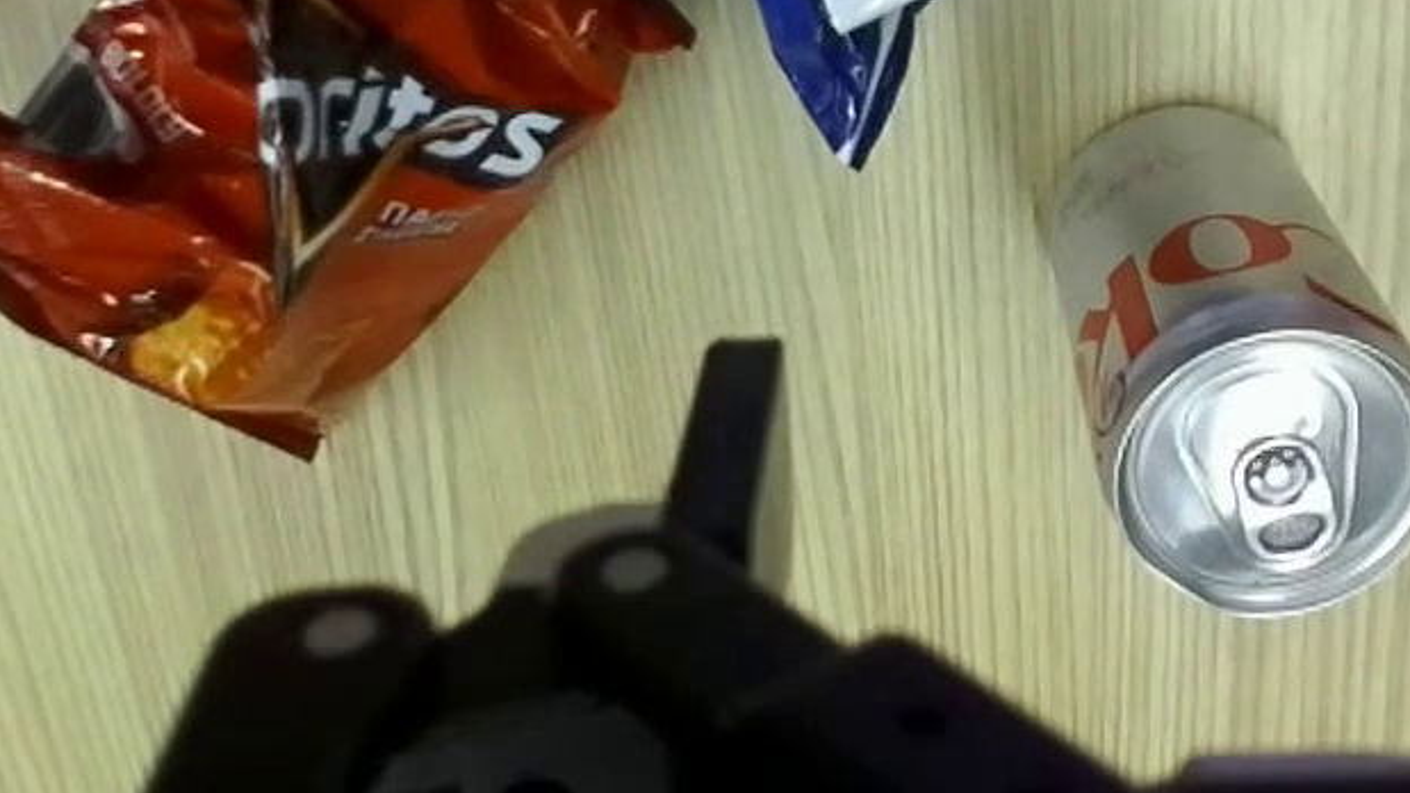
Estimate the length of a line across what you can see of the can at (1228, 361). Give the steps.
Physical size ≈ 5.2 cm
Edge pixels: (1085, 409), (1385, 309)
Size in the image = √((1385 - 1085)² + (409 - 309)²) = 316 px
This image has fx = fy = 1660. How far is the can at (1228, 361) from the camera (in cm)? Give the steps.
Distance from the camera = focal length × physical size / size in the image = 1660 × 5.2 / 316 = 27.3 cm
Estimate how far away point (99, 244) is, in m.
0.297
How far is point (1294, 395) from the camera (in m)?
0.265
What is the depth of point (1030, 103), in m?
0.354
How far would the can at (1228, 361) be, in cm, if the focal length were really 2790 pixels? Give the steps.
Distance from the camera = focal length × physical size / size in the image = 2790 × 5.2 / 316 = 45.9 cm
